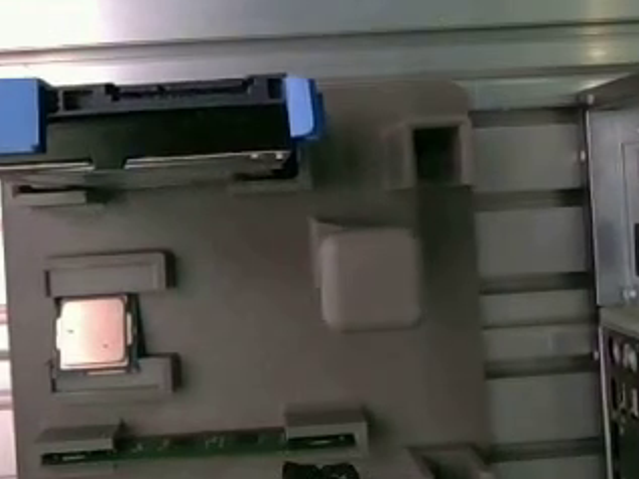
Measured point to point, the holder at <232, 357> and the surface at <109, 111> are 17.9cm apart.
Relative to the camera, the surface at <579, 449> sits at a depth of 39.1cm.
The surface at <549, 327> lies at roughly 38.7cm from the camera.
